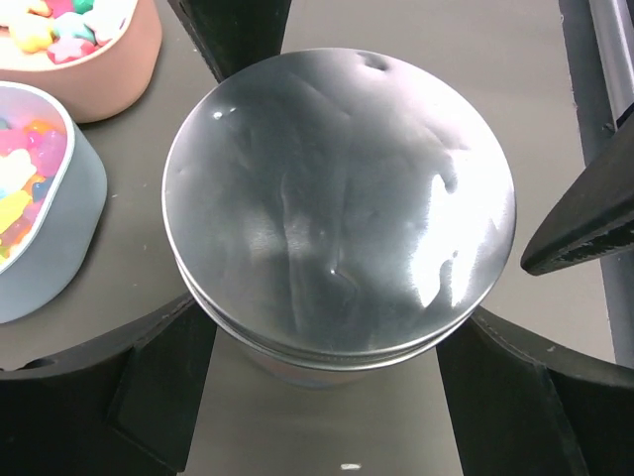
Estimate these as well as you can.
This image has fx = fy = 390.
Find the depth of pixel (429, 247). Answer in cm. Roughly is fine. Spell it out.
Eight centimetres
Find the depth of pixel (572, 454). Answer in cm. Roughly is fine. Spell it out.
Seven centimetres
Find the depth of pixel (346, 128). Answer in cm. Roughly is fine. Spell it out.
Nine centimetres
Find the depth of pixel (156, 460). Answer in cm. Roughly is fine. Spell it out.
Nine centimetres
